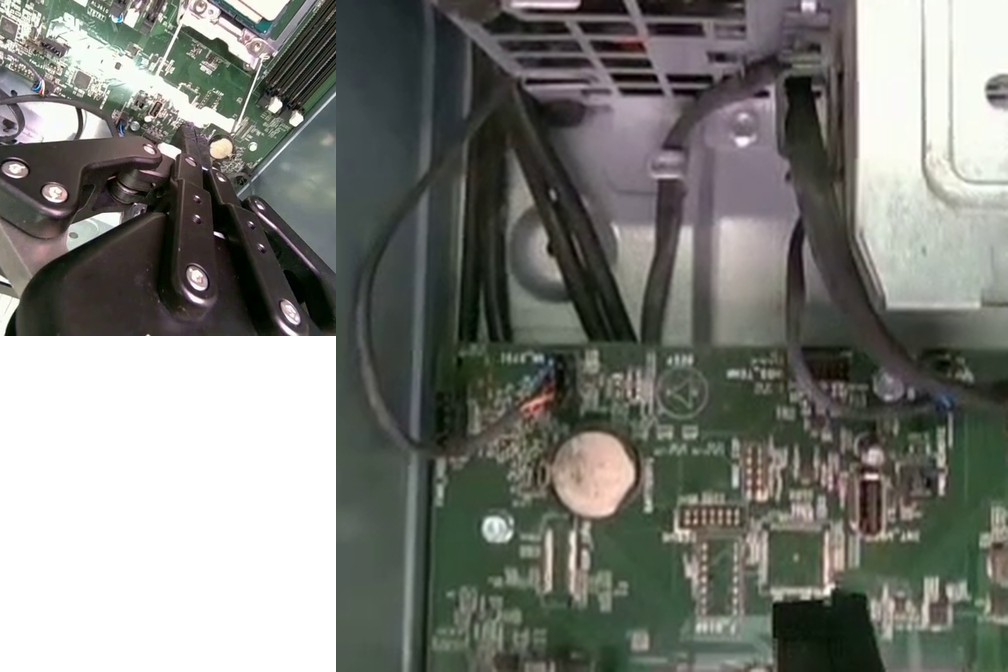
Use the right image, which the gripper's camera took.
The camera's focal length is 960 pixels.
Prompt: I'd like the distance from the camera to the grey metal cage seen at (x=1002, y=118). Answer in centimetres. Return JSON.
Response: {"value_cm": 15.5}

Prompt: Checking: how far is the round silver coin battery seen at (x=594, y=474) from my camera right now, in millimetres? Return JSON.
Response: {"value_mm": 225}

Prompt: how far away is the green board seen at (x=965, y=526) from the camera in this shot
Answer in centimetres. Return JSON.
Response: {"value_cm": 23.1}

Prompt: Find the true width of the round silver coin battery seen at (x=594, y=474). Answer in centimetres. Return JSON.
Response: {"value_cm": 2.0}

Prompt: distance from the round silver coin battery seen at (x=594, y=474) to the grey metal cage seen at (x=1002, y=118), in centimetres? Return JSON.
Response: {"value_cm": 12.9}

